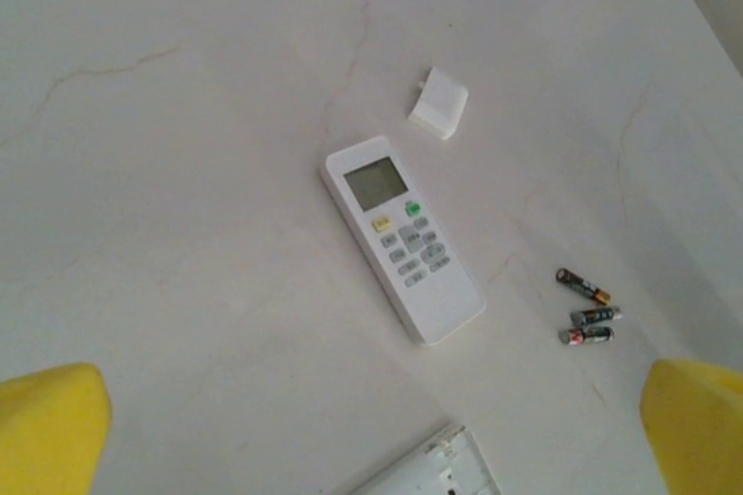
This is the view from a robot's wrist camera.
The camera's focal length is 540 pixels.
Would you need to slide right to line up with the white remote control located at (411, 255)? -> yes
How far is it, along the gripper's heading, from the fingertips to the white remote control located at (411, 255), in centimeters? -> 20.9
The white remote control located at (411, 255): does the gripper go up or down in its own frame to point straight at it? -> down
